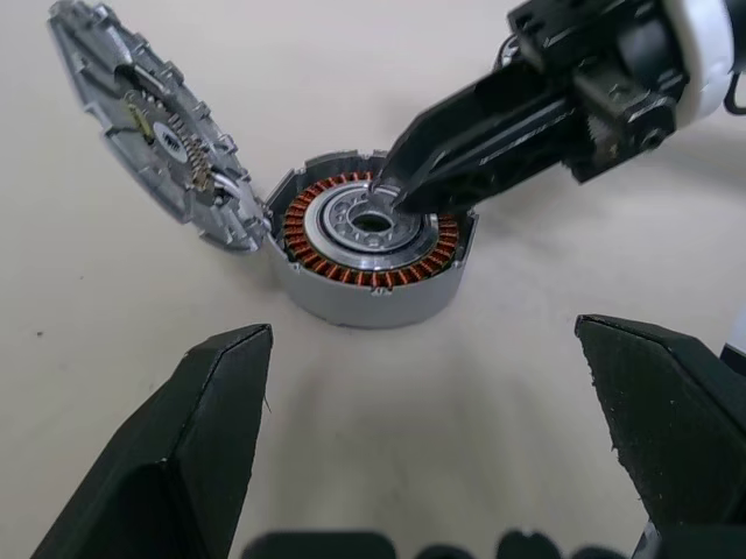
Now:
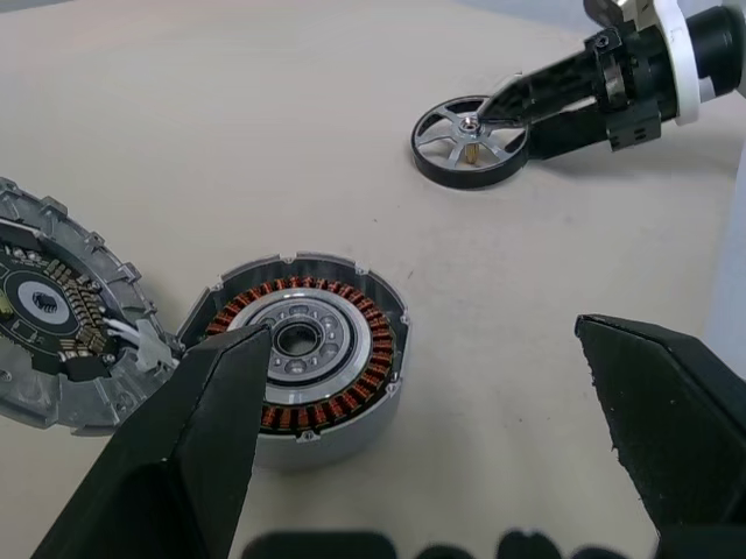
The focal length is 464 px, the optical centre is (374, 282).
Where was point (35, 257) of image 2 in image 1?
[162, 107]
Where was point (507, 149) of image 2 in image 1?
moved
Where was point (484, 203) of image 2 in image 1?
hidden
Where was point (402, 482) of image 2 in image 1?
[455, 355]
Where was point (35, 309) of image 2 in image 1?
[165, 144]
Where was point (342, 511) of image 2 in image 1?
[400, 371]
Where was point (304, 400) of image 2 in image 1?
[377, 266]
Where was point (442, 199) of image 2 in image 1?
hidden
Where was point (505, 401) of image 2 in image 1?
[555, 303]
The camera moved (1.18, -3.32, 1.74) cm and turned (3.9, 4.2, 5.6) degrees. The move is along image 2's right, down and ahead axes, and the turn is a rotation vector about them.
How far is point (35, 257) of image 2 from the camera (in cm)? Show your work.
Match in image 1: (162, 107)
Lens distortion: small
Corrected for the turn = (162, 107) rotated by (-3.9, -4.2, -5.6) degrees = (110, 160)
Shift in y = 160 - 257 = -97 px
Pixels from centre = 160 - 282 = -122 px
Depth = (focal length * move down - pixels from centre * move ahead) / shift = (464 * (-3.32) - (-122) * 1.74) / (-97) = (-1540.48 - (-212.28)) / (-97) = -1328.2 / (-97) = 13.7 cm
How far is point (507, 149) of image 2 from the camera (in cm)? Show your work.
Match in image 1: it moved, so can't triangulate
Depth by eye ≈ 28.7 cm
